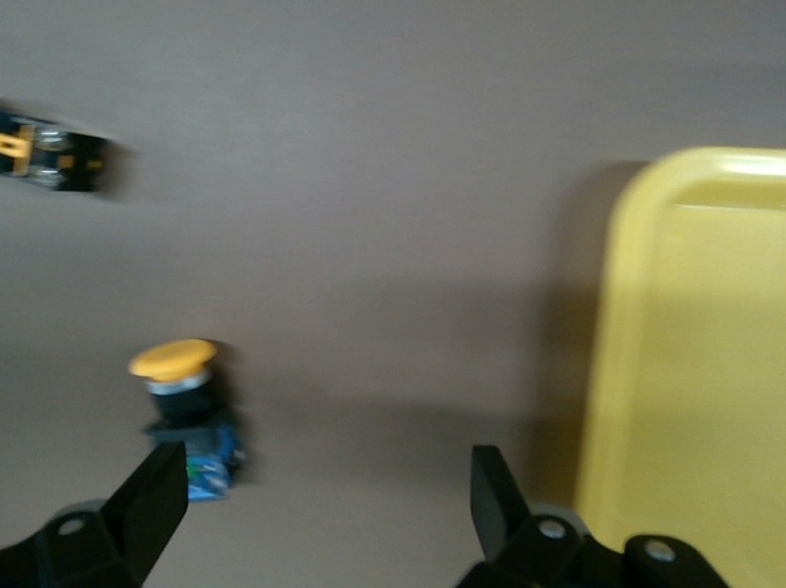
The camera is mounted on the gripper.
Operator: What distance along the pointing axis separates the jaws from the striped button?
Robot: 3.5 inches
Operator: lateral/vertical alignment correction for the striped button
Robot: left by 5.8 inches, up by 4.4 inches
